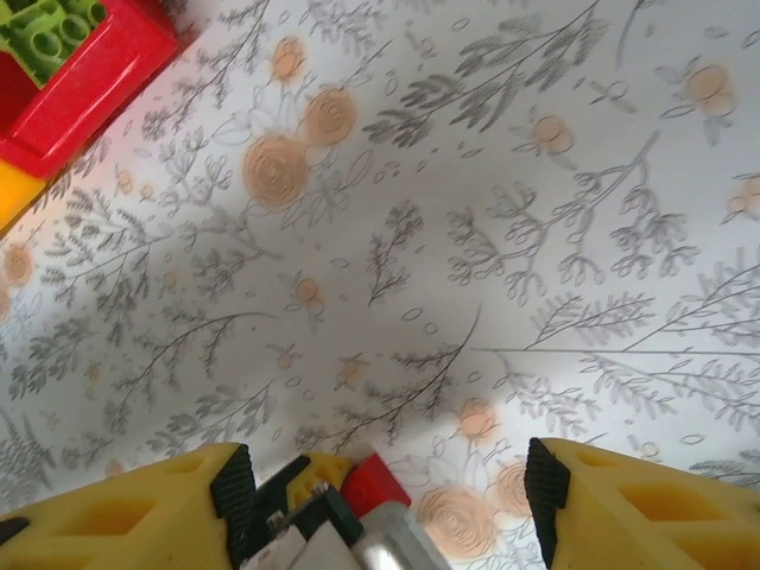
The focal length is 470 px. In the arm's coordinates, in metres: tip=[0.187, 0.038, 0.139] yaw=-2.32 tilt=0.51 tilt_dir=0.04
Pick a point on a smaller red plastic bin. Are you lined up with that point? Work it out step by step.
Smaller red plastic bin: pixel (49, 124)
Where the gripper would land: (490, 337)
Offset right in the image ≈ -0.223 m
Offset up in the image ≈ 0.111 m
Image right, in the arm's axes = (cos(yaw), sin(yaw)) = (cos(-2.32), sin(-2.32)) = (-0.681, -0.732)
Image up, in the arm's axes = (-sin(yaw), cos(yaw)) = (0.732, -0.681)
Move = offset right × image right + offset up × image up = -0.223 × (-0.681, -0.732) + 0.111 × (0.732, -0.681) = (0.233, 0.088) m
New position = tip + move = (0.187, 0.038) + (0.233, 0.088) = (0.420, 0.126) m
Distance to move = √(0.233² + 0.088²) = 0.249 m
Lined up (within 0.02 m)? 0.249 ≥ 0.02, so no
